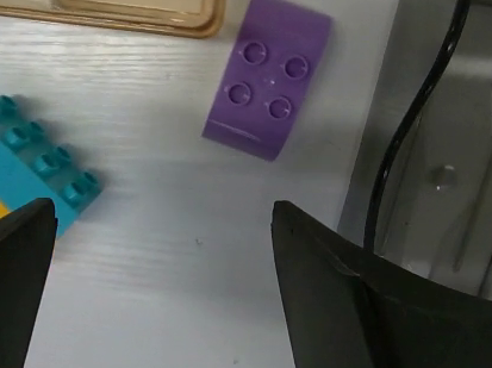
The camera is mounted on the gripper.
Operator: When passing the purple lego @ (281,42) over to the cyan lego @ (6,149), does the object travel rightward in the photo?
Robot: no
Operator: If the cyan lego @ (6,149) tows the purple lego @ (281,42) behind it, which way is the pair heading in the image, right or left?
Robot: left
